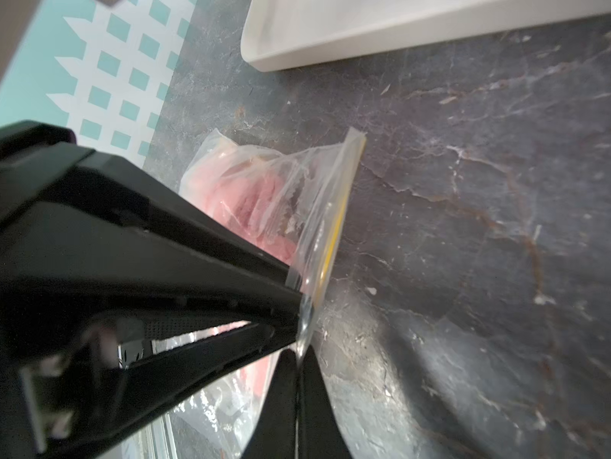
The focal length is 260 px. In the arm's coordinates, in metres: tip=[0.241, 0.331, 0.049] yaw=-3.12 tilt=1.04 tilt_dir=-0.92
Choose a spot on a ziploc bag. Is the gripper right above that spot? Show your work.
Ziploc bag: pixel (252, 206)
Going straight down, the gripper lands at: (353, 356)
Gap right in the picture ~ -0.061 m
Gap up in the picture ~ 0.082 m
Picture right, in the arm's axes = (cos(yaw), sin(yaw)) = (cos(-3.12), sin(-3.12)) = (-1.000, -0.022)
Picture up, in the arm's axes = (-sin(yaw), cos(yaw)) = (0.022, -1.000)
Move = gap right * picture right + gap up * picture up = -0.061 * (-1.000, -0.022) + 0.082 * (0.022, -1.000) = (0.063, -0.081) m
New position = tip + move = (0.241, 0.331) + (0.063, -0.081) = (0.304, 0.250) m
Distance to move = sqrt(0.063**2 + (-0.081)**2) = 0.103 m
Lined up (within 0.02 m)? 0.103 >= 0.02, so no
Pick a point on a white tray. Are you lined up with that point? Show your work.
White tray: pixel (296, 32)
Going straight down, the gripper lands at: (353, 356)
Gap right in the picture ~ -0.029 m
Gap up in the picture ~ 0.211 m
Picture right, in the arm's axes = (cos(yaw), sin(yaw)) = (cos(-3.12), sin(-3.12)) = (-1.000, -0.022)
Picture up, in the arm's axes = (-sin(yaw), cos(yaw)) = (0.022, -1.000)
Move = gap right * picture right + gap up * picture up = -0.029 * (-1.000, -0.022) + 0.211 * (0.022, -1.000) = (0.034, -0.210) m
New position = tip + move = (0.241, 0.331) + (0.034, -0.210) = (0.275, 0.121) m
Distance to move = sqrt(0.034**2 + (-0.210)**2) = 0.213 m
Lined up (within 0.02 m)? 0.213 >= 0.02, so no
